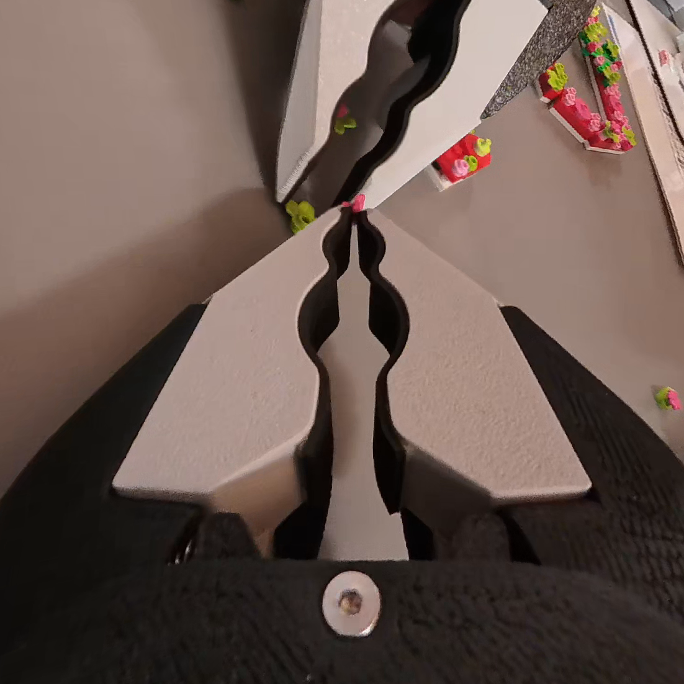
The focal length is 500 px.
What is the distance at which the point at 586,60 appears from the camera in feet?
1.133

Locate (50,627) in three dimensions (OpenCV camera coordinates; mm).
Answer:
(-28, 27, 55)

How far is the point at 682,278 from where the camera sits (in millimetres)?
327

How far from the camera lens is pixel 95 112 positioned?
5.49 inches

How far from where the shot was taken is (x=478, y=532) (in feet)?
0.209

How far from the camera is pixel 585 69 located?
1.125 feet

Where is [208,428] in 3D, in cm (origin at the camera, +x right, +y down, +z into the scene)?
(-1.9, 1.1, 7.7)

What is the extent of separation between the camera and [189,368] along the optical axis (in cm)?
8.5

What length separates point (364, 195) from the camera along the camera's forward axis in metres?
0.160

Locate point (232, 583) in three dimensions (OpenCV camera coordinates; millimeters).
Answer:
(-11, 24, 57)

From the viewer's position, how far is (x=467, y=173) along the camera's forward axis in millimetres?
210

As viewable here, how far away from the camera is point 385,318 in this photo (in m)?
0.104
